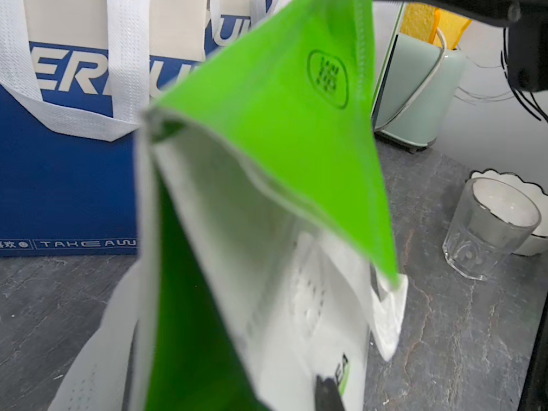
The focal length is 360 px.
Q: How far past the fingertips, in the pointing direction, is the bag @ column 27, row 147? Reply in plain English.
A: Measured along the approach axis, the fingertips are short of the bag @ column 27, row 147 by 196 millimetres.
Q: Where's the bag @ column 27, row 147 relative to the claw, left or right? Reply in plain English.
A: With respect to the fingers, the bag @ column 27, row 147 is located on the left.
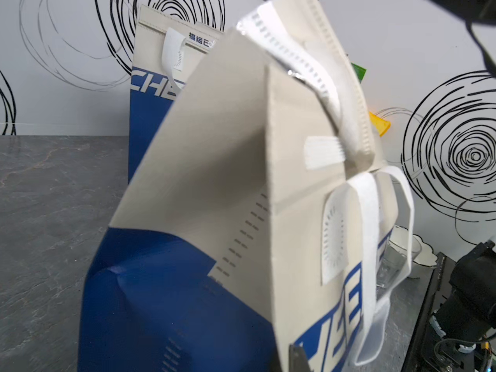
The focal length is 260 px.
Q: How far past the fingertips, in the pointing direction, is the bag @ column 167, row 55? Reply in plain English.
A: Measured along the approach axis, the fingertips are short of the bag @ column 167, row 55 by 382 millimetres.
Q: Where's the bag @ column 167, row 55 relative to the claw, left or right? Reply in plain English.
A: With respect to the fingers, the bag @ column 167, row 55 is located on the left.
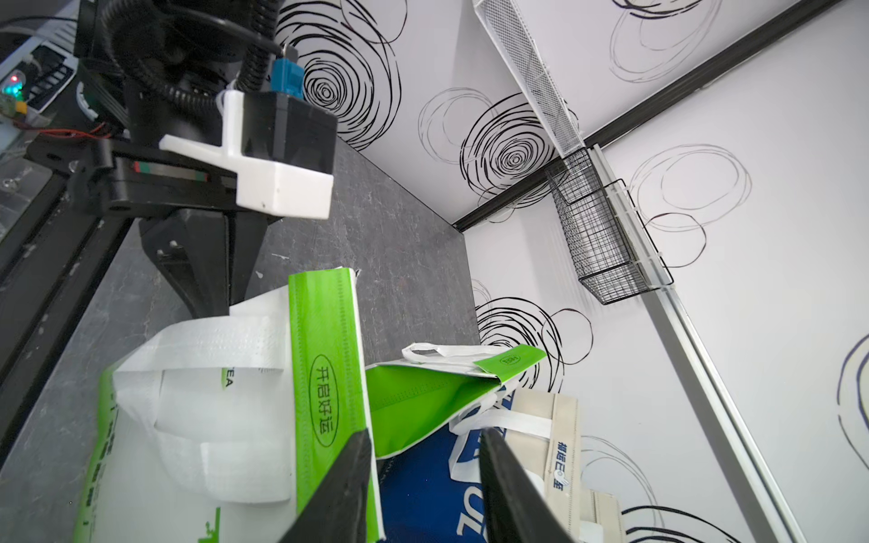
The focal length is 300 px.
Q: How far past the fingertips, in the pointing direction, is the bag @ column 255, row 400? Reply in plain English.
A: Measured along the approach axis, the fingertips are short of the bag @ column 255, row 400 by 52 millimetres.
Q: Where's the bag @ column 255, row 400 relative to the claw, left or right? Reply in plain English.
A: With respect to the fingers, the bag @ column 255, row 400 is located on the left.
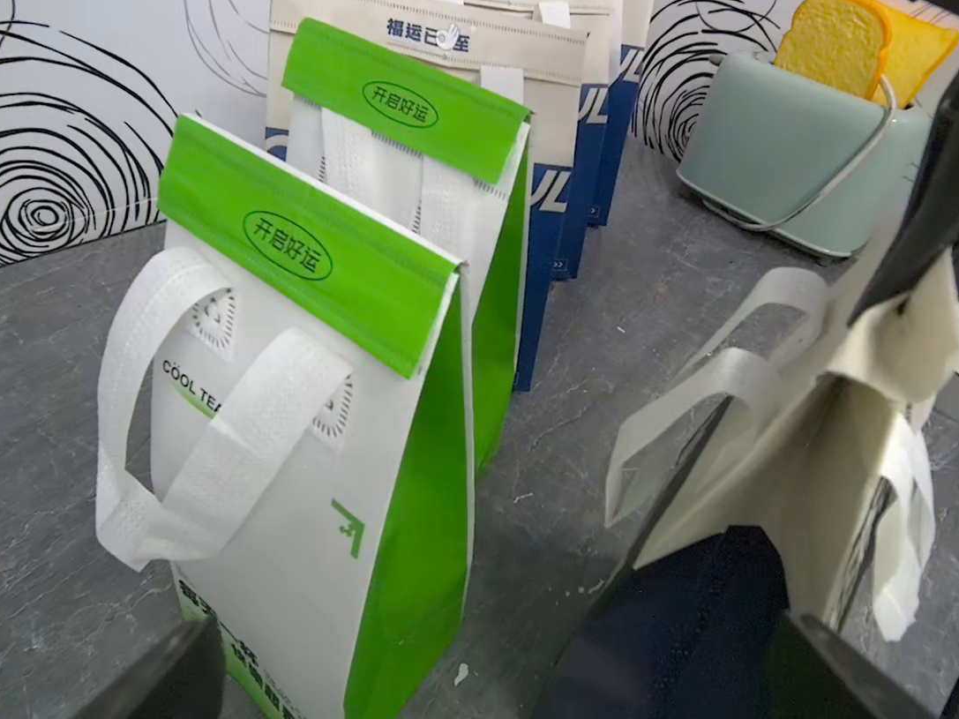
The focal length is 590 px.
Q: How far past the fingertips, in the pointing direction, is the bag @ column 284, row 318? Reply in plain English.
A: Measured along the approach axis, the fingertips are short of the bag @ column 284, row 318 by 102 millimetres.
Q: Where's the bag @ column 284, row 318 relative to the claw, left or right? Reply in plain English.
A: With respect to the fingers, the bag @ column 284, row 318 is located on the left.
